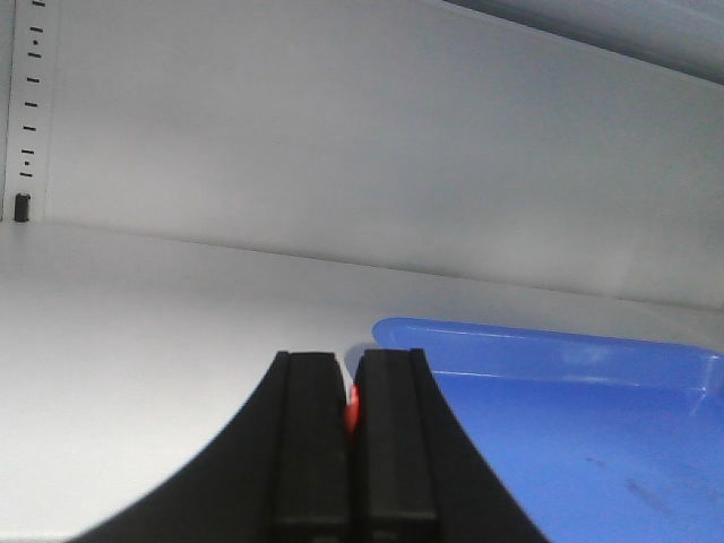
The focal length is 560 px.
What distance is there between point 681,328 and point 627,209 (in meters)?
0.146

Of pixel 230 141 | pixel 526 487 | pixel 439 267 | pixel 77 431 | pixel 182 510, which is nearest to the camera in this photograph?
pixel 182 510

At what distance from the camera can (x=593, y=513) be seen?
272 millimetres

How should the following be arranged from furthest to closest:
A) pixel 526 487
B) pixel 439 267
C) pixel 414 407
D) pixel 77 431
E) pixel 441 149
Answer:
pixel 439 267 > pixel 441 149 > pixel 526 487 > pixel 77 431 > pixel 414 407

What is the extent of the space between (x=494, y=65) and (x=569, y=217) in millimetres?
201

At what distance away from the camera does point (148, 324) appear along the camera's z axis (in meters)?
0.363

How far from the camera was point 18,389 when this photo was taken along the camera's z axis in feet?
0.893

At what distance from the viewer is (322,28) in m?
0.505

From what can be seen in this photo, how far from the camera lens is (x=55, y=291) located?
37.7 centimetres

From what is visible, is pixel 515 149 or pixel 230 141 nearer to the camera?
pixel 230 141

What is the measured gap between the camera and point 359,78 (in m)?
0.528

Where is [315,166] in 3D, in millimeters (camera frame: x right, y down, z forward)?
(-34, -79, 544)

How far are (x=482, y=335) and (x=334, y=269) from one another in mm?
195

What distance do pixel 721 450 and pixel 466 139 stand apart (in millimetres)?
346

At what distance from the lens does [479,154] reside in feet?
1.926

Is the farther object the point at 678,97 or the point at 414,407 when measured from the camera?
the point at 678,97

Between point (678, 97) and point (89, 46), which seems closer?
point (89, 46)

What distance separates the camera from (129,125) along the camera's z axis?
0.488 meters

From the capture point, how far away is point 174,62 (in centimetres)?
48.2

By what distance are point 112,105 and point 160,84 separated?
1.73 inches

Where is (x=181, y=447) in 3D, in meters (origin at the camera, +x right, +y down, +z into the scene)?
(-0.078, 0.092, 0.259)

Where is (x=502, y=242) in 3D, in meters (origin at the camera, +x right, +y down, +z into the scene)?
(0.172, -0.005, 0.630)

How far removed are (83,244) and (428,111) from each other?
1.114 feet
